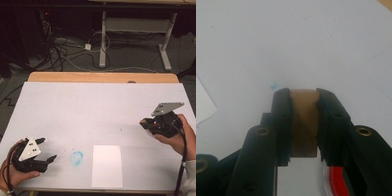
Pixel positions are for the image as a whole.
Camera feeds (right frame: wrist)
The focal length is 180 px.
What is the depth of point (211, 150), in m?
0.188
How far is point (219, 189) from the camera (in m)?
0.060
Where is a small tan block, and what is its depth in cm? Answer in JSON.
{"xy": [304, 122], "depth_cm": 10.0}
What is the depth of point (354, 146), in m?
0.066
